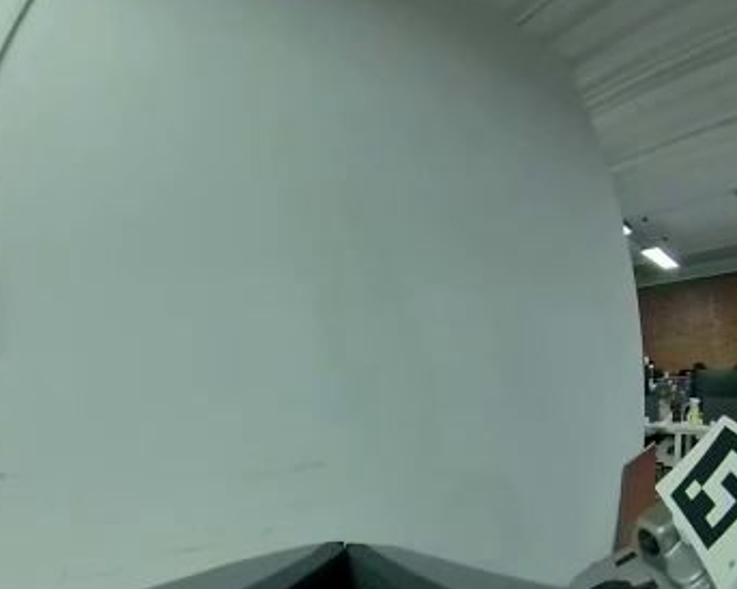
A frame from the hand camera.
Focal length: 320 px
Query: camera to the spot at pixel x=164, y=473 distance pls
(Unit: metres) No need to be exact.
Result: That's 0.31 m.
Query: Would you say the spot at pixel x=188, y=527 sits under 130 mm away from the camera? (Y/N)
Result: N
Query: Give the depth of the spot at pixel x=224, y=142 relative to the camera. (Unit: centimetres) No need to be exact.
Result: Depth: 47 cm.
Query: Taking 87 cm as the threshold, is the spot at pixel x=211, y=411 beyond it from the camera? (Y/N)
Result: N
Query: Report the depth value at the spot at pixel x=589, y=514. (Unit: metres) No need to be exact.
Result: Somewhere near 0.77 m.
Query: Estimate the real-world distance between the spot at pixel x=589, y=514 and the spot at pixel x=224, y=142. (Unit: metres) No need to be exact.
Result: About 1.34 m apart.
